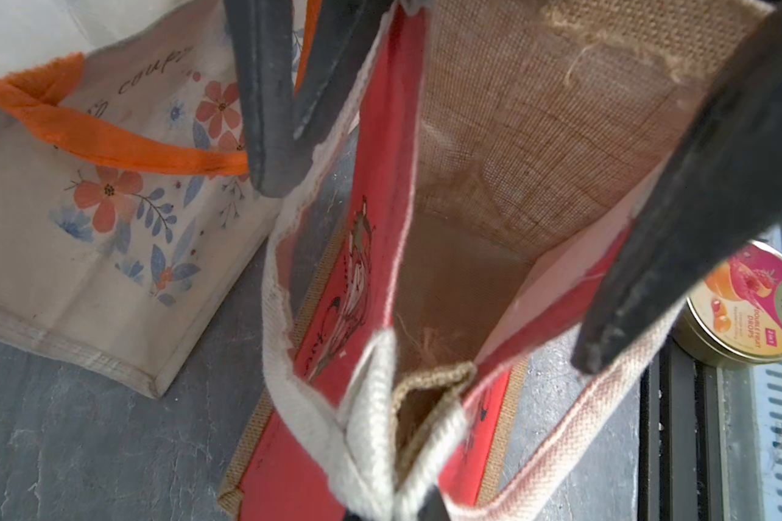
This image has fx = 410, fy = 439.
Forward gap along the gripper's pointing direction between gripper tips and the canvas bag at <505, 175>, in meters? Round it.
0.18 m ahead.
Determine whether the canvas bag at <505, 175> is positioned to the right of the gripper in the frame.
yes
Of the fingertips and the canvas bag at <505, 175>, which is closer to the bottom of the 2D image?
The fingertips are closer to the bottom edge than the canvas bag at <505, 175>.
